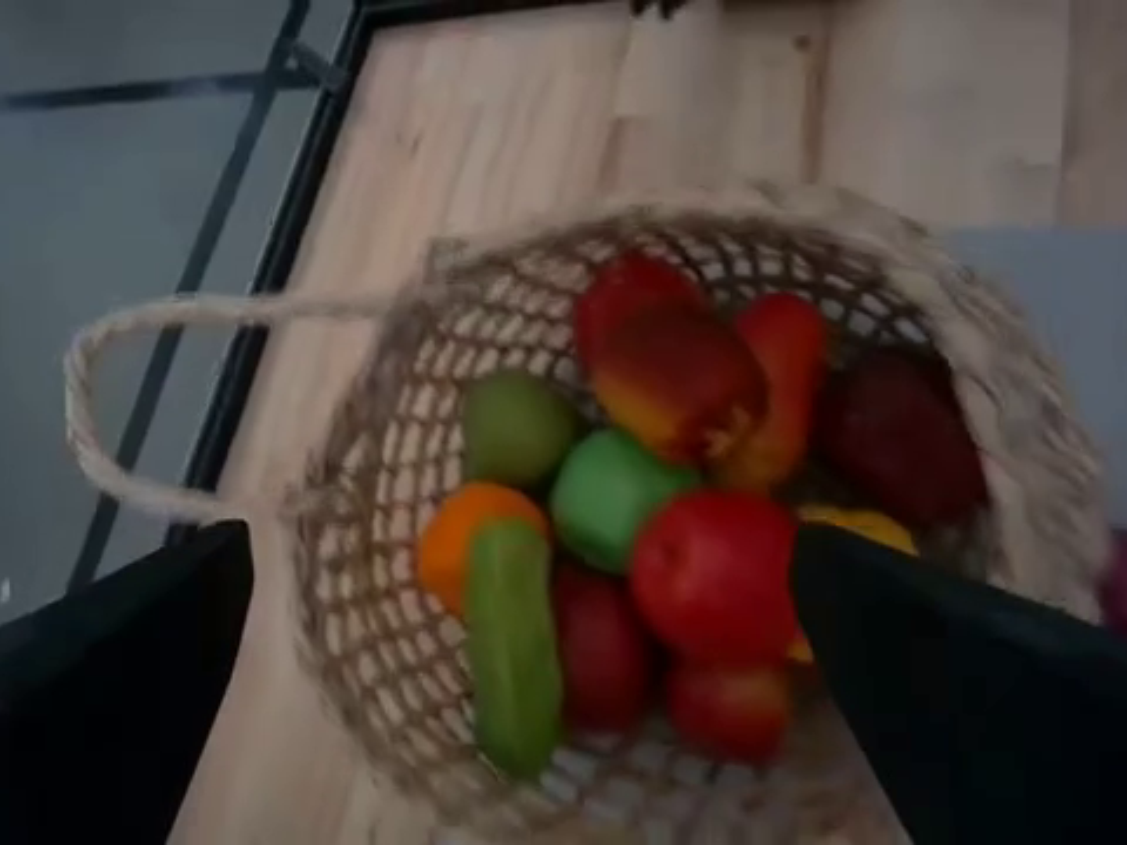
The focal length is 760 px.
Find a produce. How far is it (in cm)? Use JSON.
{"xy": [510, 644], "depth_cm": 36.1}
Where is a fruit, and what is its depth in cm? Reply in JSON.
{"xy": [484, 503], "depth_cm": 41.3}
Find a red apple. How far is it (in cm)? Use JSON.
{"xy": [729, 702], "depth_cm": 35.5}
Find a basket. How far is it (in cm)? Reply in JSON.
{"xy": [405, 677], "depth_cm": 38.3}
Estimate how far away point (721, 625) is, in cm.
33.3
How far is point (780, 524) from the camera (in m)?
0.340
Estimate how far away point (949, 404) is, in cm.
37.0
